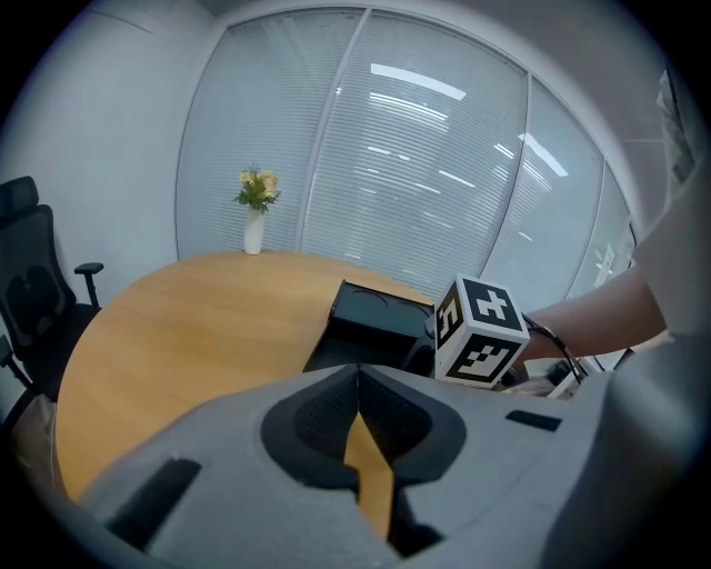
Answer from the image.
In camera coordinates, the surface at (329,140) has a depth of 687 millimeters.
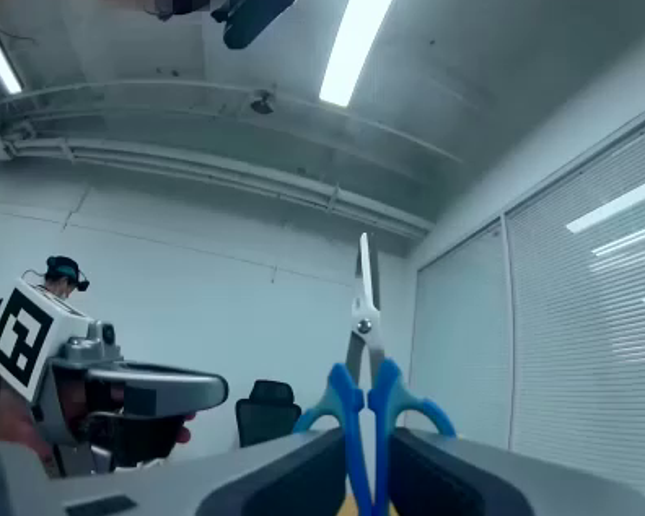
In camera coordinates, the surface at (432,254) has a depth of 2101 millimeters.
